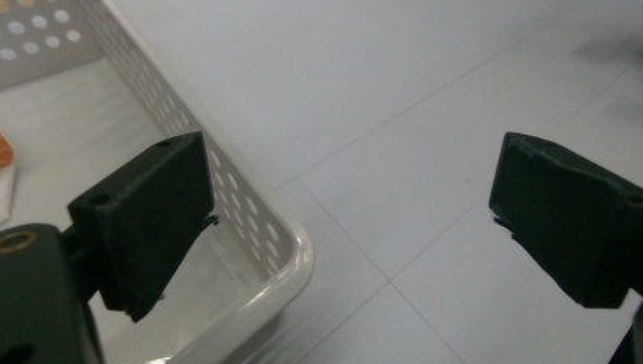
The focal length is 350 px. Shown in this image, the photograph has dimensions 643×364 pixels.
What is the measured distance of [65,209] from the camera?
210mm

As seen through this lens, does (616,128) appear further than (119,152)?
Yes

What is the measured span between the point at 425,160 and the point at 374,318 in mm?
123

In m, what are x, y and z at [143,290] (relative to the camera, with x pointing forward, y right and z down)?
(0.071, -0.037, 0.022)

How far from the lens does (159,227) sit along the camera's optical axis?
7.6cm

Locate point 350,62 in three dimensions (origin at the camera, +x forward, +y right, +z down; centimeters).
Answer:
(31.3, 2.7, -10.9)

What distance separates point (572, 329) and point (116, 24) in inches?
12.31

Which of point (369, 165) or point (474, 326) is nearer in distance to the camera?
point (474, 326)

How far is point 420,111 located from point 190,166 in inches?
9.21

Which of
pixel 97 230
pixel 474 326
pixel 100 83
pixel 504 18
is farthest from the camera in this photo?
pixel 504 18

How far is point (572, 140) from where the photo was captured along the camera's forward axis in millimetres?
283

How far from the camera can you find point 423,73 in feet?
1.02

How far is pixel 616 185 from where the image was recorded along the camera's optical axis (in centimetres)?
6.3

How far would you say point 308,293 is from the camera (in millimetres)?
195

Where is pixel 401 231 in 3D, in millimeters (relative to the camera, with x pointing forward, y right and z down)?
(221, 52, 32)

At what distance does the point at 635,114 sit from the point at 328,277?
32.4 cm

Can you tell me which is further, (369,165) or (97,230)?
(369,165)

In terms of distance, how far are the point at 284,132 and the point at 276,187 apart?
0.164 feet

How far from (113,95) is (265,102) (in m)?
0.12

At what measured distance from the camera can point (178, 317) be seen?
0.597 ft

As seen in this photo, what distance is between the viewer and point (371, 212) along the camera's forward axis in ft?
0.75

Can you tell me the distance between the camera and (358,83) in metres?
0.30

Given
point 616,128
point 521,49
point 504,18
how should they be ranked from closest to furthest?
point 616,128 < point 521,49 < point 504,18
